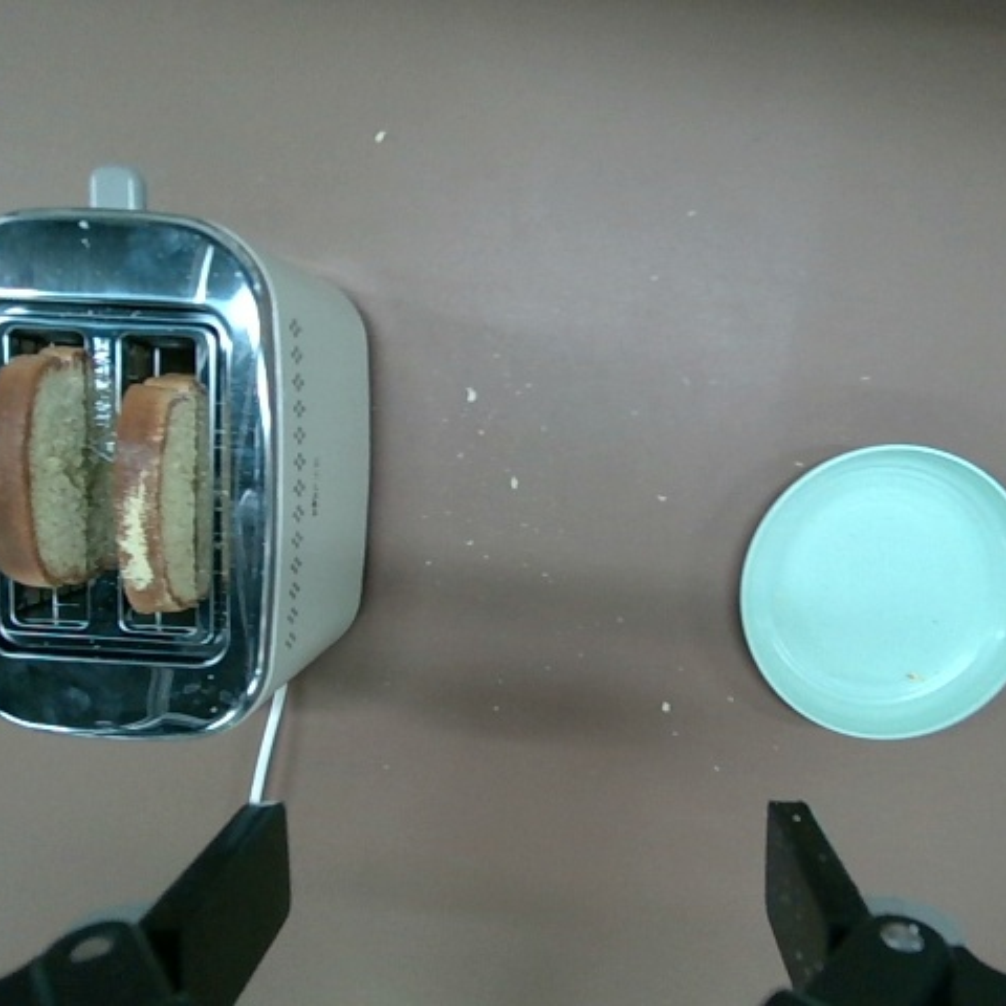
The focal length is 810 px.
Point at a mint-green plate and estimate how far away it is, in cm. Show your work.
Pixel: (893, 581)
Edges: (785, 699), (998, 486)
Span in the image = √((998 − 785)² + (699 − 486)²) = 301 px
Physical span ≈ 19.7 cm
Depth = focal length × physical span ÷ span in the image = 810 × 19.7 ÷ 301 = 53.0 cm
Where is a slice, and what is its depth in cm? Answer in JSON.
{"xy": [162, 466], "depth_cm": 33.0}
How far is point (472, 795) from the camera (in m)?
0.574
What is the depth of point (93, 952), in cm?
10.2
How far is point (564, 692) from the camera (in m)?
0.565
